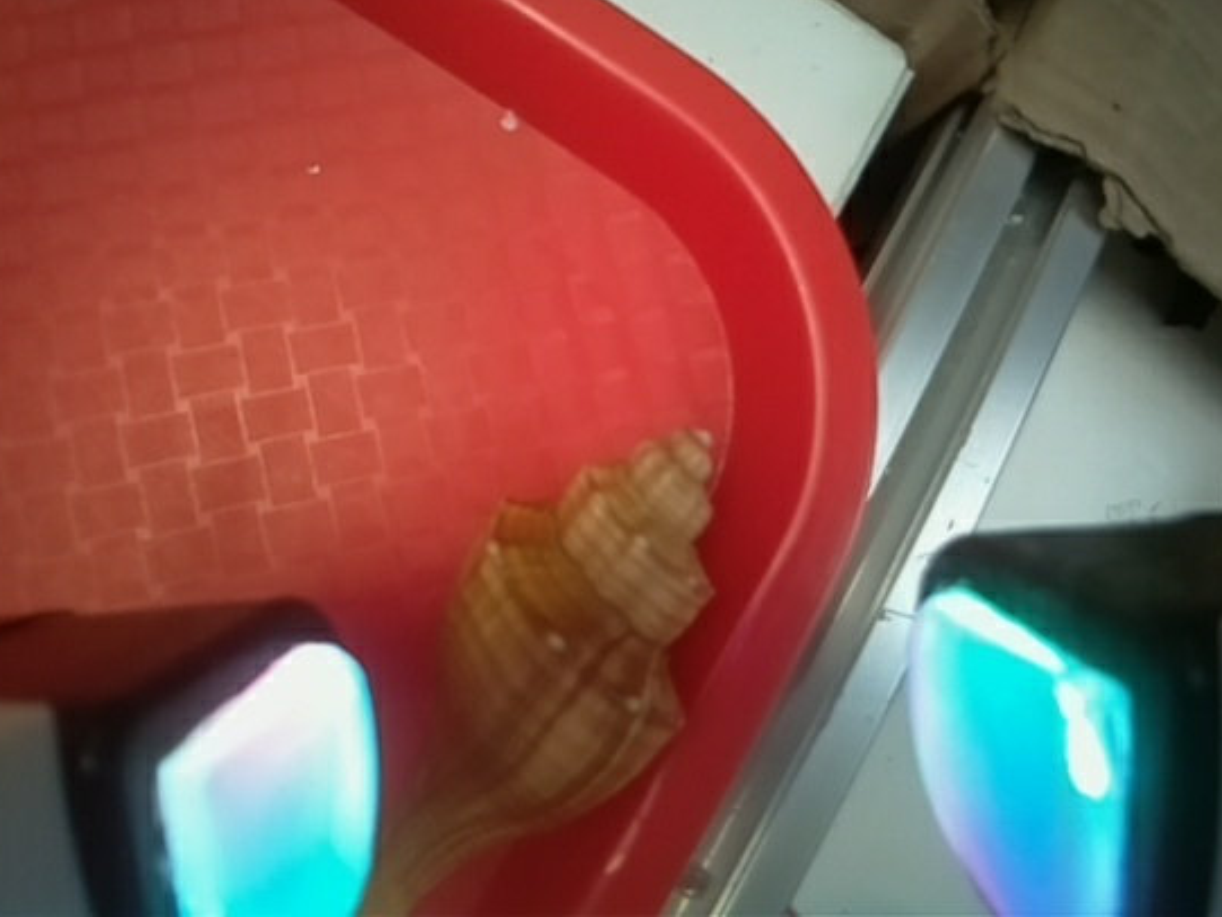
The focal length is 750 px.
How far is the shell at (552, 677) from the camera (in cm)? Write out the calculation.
Physical span ≈ 2.9 cm
Edge pixels: (441, 646), (680, 714)
Span in the image = √((680 − 441)² + (714 − 646)²) = 248 px
Distance from the camera = focal length × physical span / span in the image = 750 × 2.9 / 248 = 8.8 cm
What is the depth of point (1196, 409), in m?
0.16
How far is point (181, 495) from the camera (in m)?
0.10
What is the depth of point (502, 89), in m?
0.11
